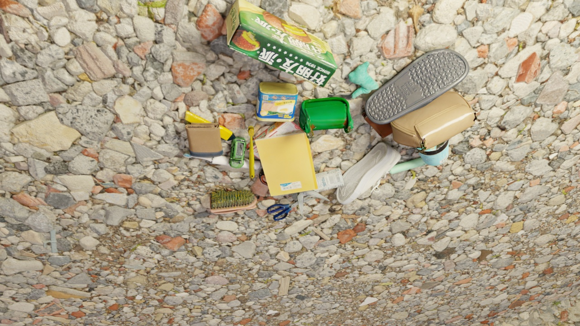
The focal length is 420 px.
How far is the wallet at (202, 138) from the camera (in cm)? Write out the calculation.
Edge pixels: (187, 140), (221, 140)
Physical span parallel to the image plane: about 8.8 cm
Span in pixels = 221 - 187 = 34 px
Distance = focal length * physical span / span in pixels = 420 * 8.8 / 34 = 108.7 cm
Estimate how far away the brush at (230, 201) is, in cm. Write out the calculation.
Edge pixels: (210, 201), (256, 201)
Physical span parallel to the image plane: about 14.4 cm
Span in pixels = 256 - 210 = 46 px
Distance = focal length * physical span / span in pixels = 420 * 14.4 / 46 = 131.5 cm
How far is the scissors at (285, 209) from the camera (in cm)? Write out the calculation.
Edge pixels: (268, 213), (309, 195)
Physical span parallel to the image plane: about 15.2 cm
Span in pixels = sqrt((309 - 268)^2 + (213 - 195)^2) = 45 px
Distance = focal length * physical span / span in pixels = 420 * 15.2 / 45 = 141.9 cm
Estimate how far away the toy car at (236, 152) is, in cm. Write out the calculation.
Edge pixels: (239, 137), (235, 168)
Physical span parallel to the image plane: about 8.6 cm
Span in pixels = sqrt((239 - 235)^2 + (168 - 137)^2) = 31 px
Distance = focal length * physical span / span in pixels = 420 * 8.6 / 31 = 116.5 cm
